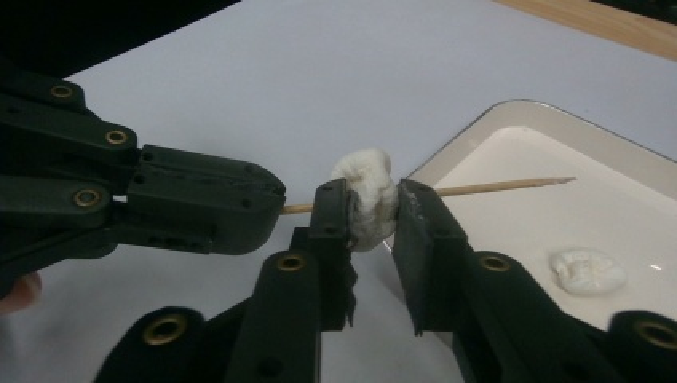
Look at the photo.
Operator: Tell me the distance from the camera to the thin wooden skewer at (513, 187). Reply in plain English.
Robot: Approximately 8.2 inches.
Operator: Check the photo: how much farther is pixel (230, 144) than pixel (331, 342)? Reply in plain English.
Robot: Pixel (230, 144) is farther by 3.4 inches.
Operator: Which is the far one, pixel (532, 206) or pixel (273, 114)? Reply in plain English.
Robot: Pixel (273, 114) lies farther out.
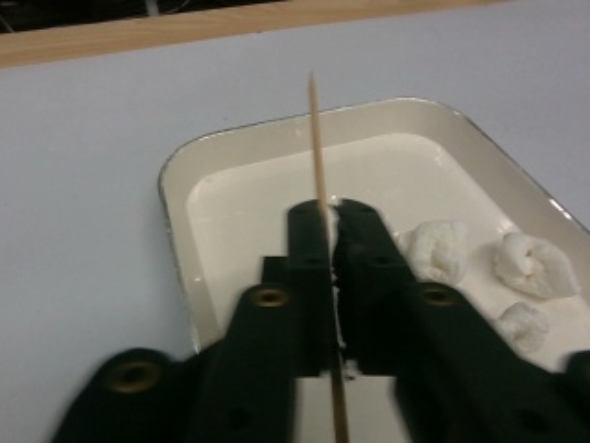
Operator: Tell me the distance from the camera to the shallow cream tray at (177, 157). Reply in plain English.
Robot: Approximately 6.9 inches.
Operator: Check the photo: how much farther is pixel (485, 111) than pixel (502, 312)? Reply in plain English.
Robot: Pixel (485, 111) is farther by 3.5 inches.
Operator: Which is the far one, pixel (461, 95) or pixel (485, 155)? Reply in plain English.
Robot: Pixel (461, 95) lies farther out.
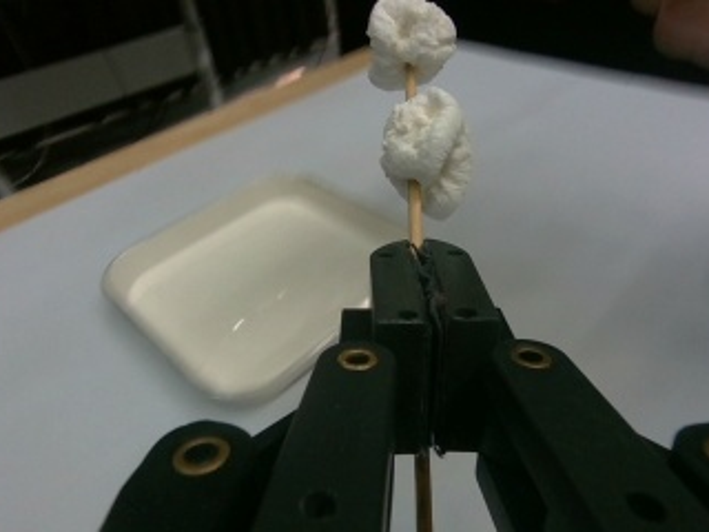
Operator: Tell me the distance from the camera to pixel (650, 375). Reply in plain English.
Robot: Approximately 8.7 inches.
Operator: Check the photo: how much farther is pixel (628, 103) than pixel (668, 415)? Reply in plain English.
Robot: Pixel (628, 103) is farther by 9.1 inches.
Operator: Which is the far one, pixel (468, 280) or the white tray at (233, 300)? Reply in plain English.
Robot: The white tray at (233, 300) lies farther out.
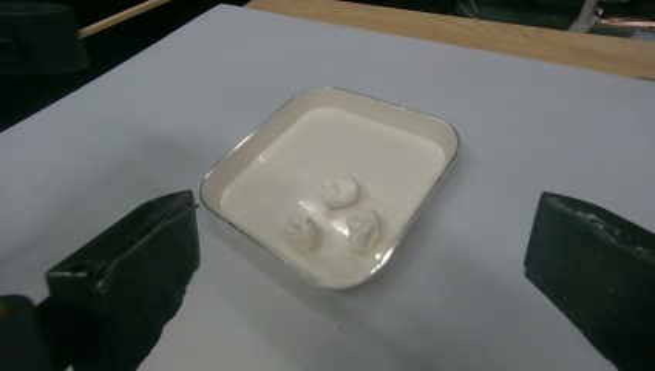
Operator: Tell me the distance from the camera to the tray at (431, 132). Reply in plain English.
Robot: Approximately 9.9 inches.
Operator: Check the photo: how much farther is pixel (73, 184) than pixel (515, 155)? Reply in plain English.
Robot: Pixel (73, 184) is farther by 2.8 inches.
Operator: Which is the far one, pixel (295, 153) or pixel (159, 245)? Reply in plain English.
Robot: Pixel (295, 153) lies farther out.
